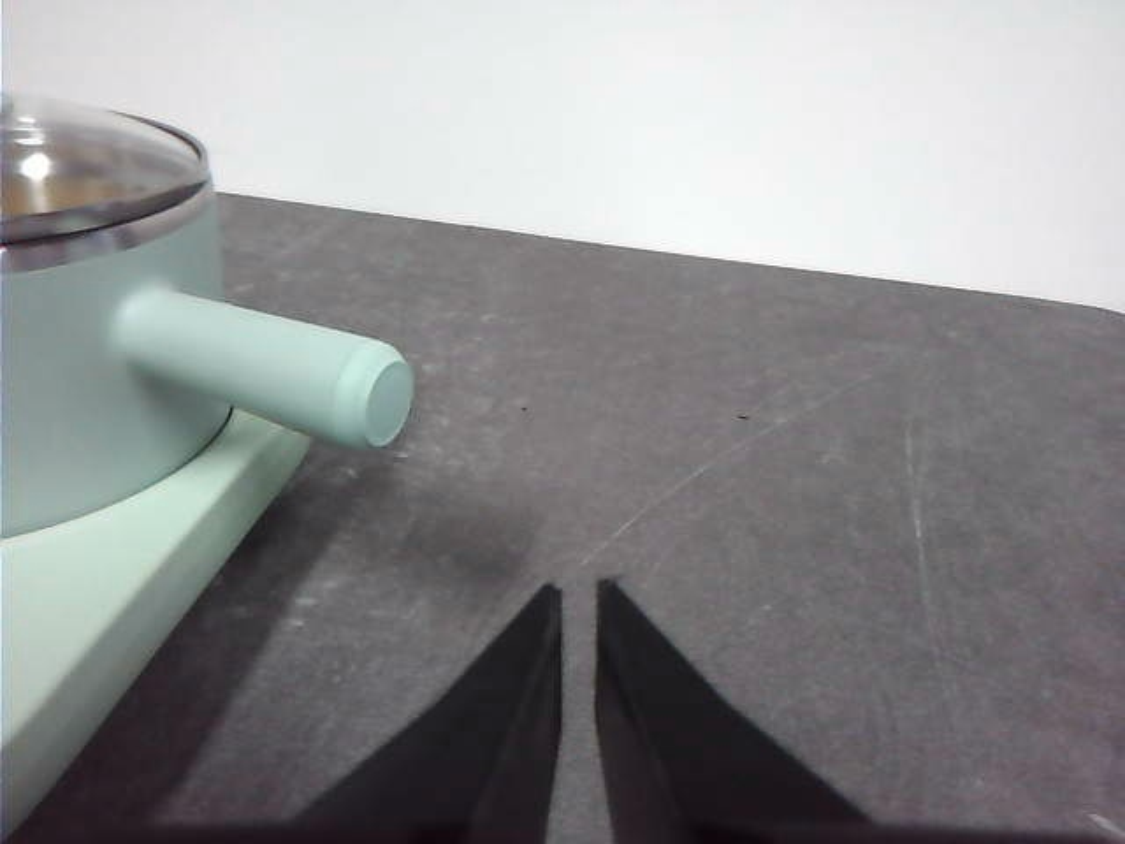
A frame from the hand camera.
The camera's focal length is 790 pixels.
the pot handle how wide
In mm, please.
28 mm
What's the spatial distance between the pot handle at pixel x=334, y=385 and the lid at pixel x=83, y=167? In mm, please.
Best guess: 178 mm.
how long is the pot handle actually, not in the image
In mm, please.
87 mm, roughly.
